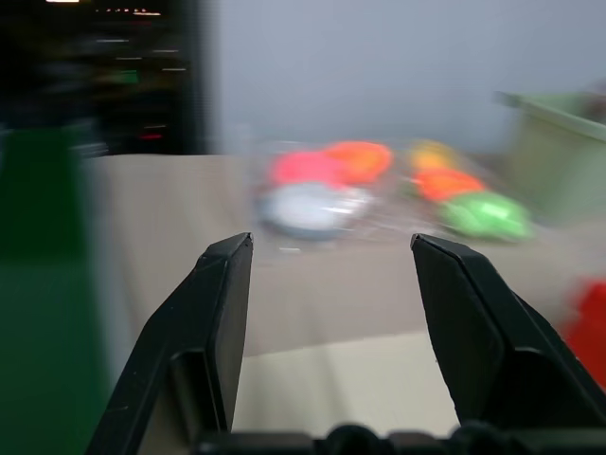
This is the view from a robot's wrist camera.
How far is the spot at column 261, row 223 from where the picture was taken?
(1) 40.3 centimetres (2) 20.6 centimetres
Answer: (1) 40.3 centimetres
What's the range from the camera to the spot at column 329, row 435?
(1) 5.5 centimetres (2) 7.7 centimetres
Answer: (1) 5.5 centimetres
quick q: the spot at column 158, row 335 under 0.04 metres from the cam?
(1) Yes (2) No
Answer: (2) No
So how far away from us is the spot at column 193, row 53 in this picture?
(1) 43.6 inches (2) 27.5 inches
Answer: (2) 27.5 inches
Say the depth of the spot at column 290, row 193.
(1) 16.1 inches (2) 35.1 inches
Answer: (1) 16.1 inches
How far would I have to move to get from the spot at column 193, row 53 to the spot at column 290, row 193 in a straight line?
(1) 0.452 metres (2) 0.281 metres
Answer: (1) 0.452 metres
